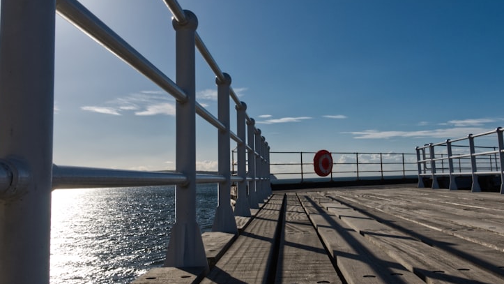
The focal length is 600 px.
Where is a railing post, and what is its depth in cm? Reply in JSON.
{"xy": [185, 155], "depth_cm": 266.4}
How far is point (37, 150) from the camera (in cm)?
133.7
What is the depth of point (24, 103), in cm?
132.2
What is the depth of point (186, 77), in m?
2.70
